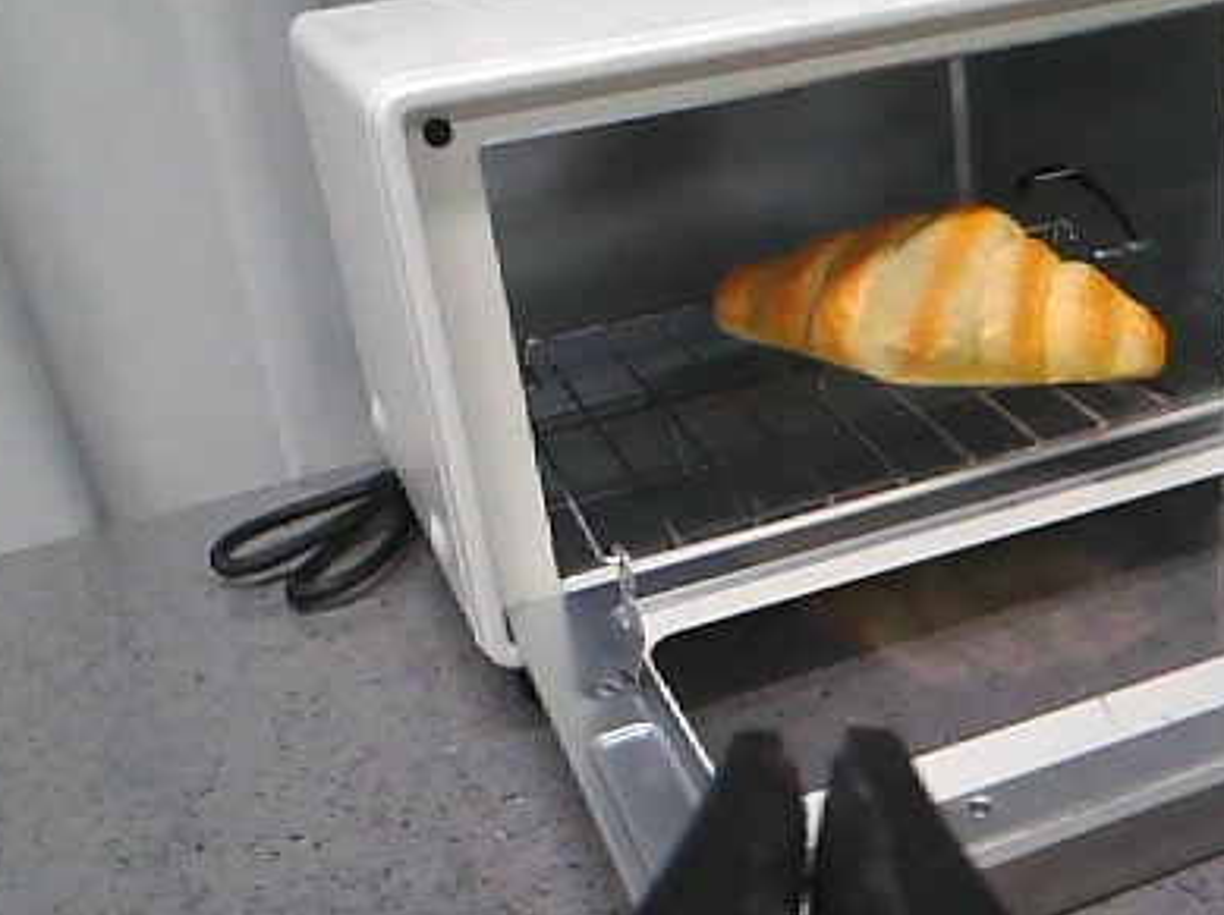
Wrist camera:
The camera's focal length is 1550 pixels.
The bread — how wide is it in reality? 5.7 cm.
